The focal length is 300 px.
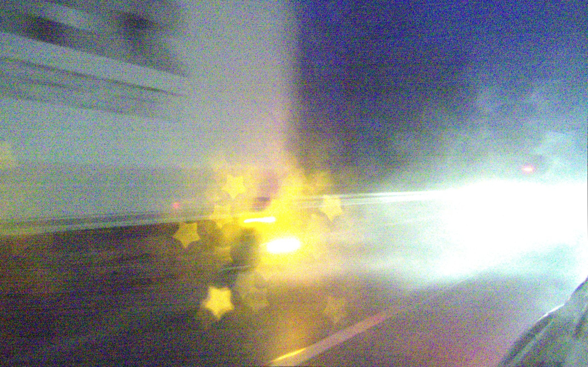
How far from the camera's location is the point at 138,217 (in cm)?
282

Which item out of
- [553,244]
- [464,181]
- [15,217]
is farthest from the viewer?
[464,181]

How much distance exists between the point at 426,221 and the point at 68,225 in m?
10.8

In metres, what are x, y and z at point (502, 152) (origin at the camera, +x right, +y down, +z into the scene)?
(49.49, -6.19, 70.94)

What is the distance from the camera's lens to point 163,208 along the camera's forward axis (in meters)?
2.99

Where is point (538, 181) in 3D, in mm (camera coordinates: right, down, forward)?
(50376, 308, 61558)

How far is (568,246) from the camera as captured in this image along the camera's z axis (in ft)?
22.9

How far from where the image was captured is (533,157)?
7117 cm

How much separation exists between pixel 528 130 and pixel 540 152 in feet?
18.6

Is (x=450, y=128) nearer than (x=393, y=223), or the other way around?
(x=393, y=223)

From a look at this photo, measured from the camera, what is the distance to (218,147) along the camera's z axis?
345 centimetres

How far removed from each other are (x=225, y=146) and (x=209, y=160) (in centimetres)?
25

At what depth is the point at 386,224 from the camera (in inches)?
402

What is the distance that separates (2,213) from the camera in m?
2.21

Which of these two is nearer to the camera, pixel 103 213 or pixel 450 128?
pixel 103 213

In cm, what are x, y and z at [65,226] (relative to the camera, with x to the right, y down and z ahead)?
(-181, 36, 244)

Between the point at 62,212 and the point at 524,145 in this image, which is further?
the point at 524,145

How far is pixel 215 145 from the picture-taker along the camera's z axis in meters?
3.44

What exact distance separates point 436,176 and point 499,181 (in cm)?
2198

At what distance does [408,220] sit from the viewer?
11253 millimetres

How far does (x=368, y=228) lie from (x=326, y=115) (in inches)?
222

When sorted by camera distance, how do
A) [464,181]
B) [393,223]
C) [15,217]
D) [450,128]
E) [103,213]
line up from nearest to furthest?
[15,217] → [103,213] → [393,223] → [464,181] → [450,128]

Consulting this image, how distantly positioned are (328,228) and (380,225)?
72.7 inches
